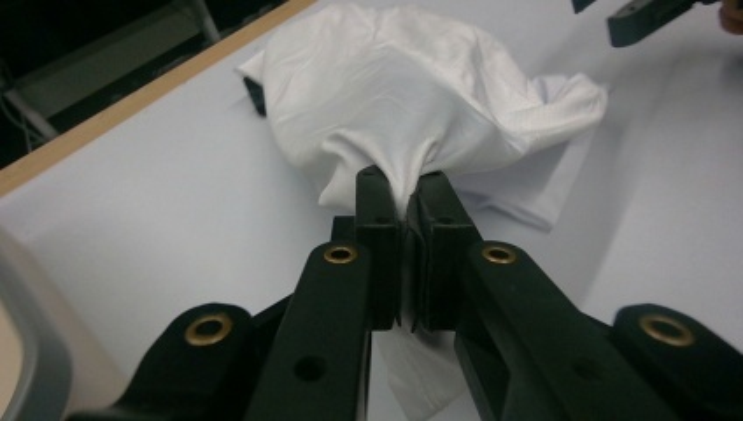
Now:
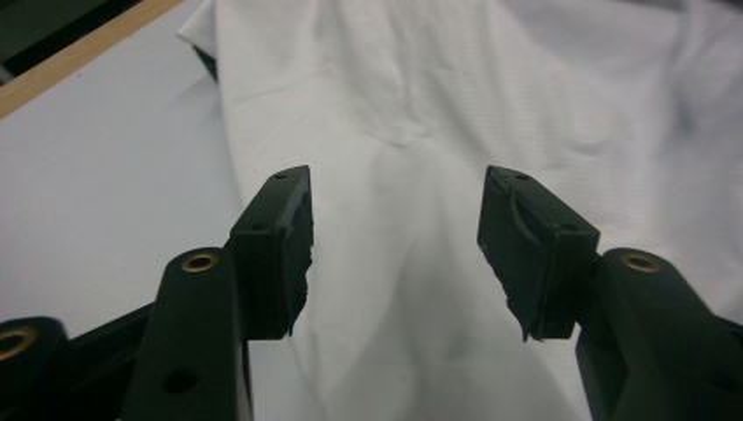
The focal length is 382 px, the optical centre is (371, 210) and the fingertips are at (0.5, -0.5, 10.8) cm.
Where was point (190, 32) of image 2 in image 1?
[247, 68]
